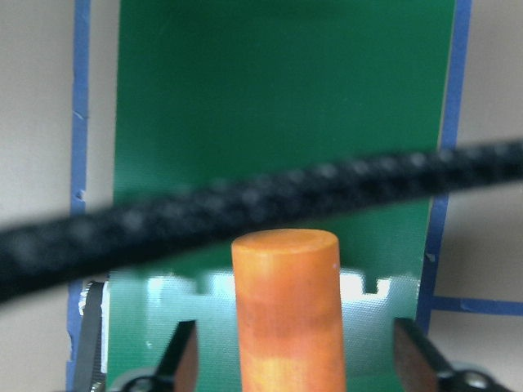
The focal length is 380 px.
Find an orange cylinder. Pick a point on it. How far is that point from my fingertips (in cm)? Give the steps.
Where the fingertips would meet: at (293, 333), depth ≈ 16.0 cm
Orange cylinder: at (286, 269), depth ≈ 13.5 cm
Ahead = object depth - fingertip depth = 13.5 - 16.0 = -2.5 cm
Right of the fingertips ≈ -0.4 cm
Down from the fingertips ≈ -3.2 cm
Total distance = √(ahead² + right² + down²) = √((-2.5)² + (-0.4)² + (-3.2)²) = 4.1 cm
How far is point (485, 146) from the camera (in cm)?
24.2
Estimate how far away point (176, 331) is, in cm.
14.0
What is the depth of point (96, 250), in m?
0.160
